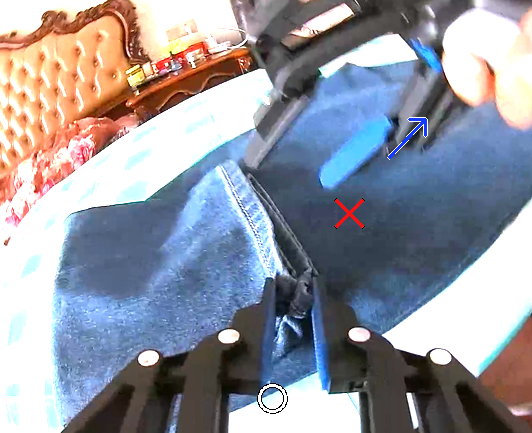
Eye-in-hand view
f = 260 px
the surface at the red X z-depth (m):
0.155
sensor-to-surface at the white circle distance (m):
0.102
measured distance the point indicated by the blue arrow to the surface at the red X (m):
0.074
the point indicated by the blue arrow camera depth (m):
0.100
